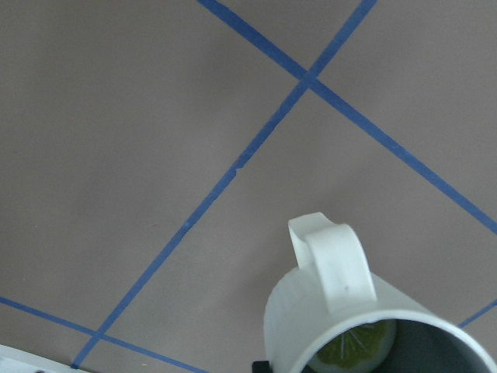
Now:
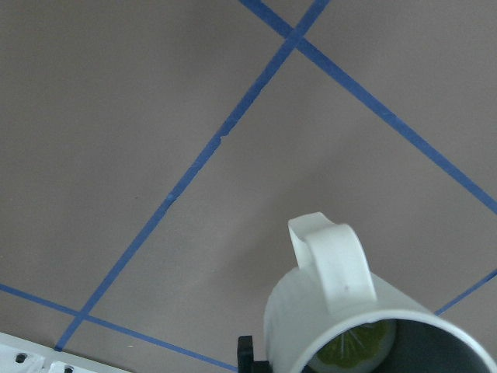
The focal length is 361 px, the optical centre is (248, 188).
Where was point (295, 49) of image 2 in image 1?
[308, 89]
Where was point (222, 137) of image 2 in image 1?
[237, 170]
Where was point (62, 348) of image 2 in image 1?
[78, 366]
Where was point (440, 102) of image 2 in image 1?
[448, 137]
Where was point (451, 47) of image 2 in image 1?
[458, 86]
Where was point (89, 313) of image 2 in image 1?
[105, 333]
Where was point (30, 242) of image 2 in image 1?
[52, 266]
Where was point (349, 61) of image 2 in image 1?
[360, 99]
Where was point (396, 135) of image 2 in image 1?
[405, 167]
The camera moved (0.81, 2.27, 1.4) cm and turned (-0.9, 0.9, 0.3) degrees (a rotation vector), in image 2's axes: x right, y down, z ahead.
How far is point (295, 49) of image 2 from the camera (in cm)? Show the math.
Match in image 1: (308, 89)
Lens distortion: small
Corrected for the turn = (308, 89) rotated by (0.9, -0.9, -0.3) degrees = (302, 83)
Disparity in y = 83 - 49 = 34 px
Pixels from centre = 83 - 188 = -105 px
Depth = (focal length * move down - pixels from centre * move ahead) / disparity = (361 * 2.27 - (-105) * 1.4) / 34 = (819.47 - (-147)) / 34 = 966.47 / 34 = 28.4 cm
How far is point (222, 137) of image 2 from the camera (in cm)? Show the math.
Match in image 1: (237, 170)
Lens distortion: small
Corrected for the turn = (237, 170) rotated by (0.9, -0.9, -0.3) degrees = (231, 164)
Disparity in y = 164 - 137 = 27 px
Pixels from centre = 164 - 188 = -24 px
Depth = (focal length * move down - pixels from centre * move ahead) / disparity = (361 * 2.27 - (-24) * 1.4) / 27 = (819.47 - (-33.6)) / 27 = 853.07 / 27 = 31.6 cm
